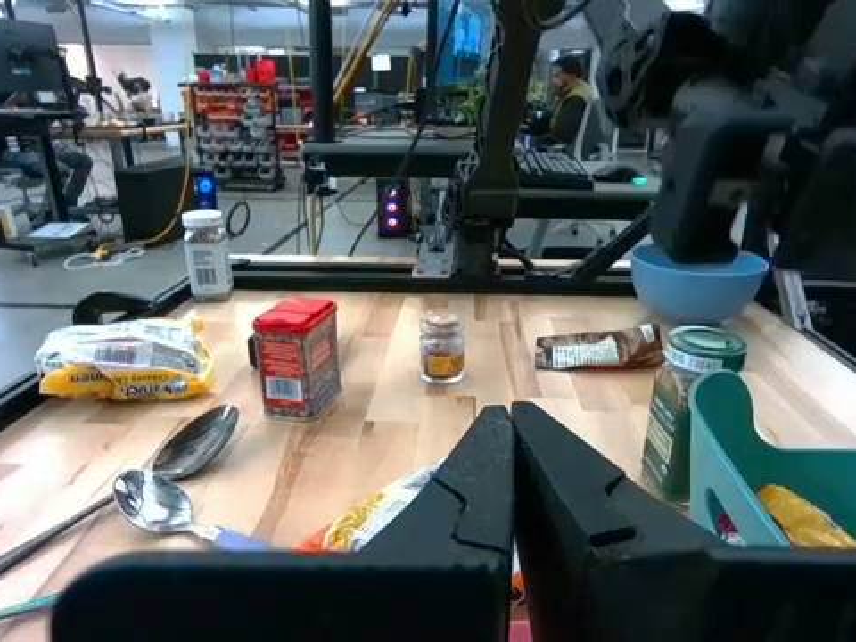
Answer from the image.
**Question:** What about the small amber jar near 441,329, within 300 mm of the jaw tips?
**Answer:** No.

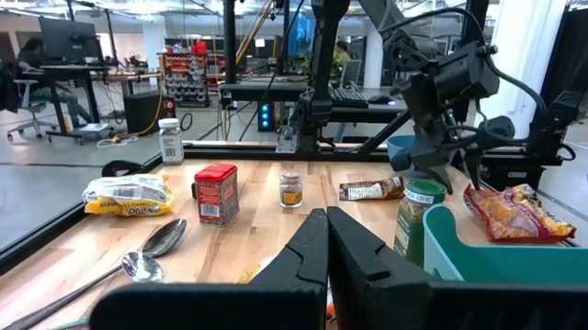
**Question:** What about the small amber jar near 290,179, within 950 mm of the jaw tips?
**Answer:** Yes.

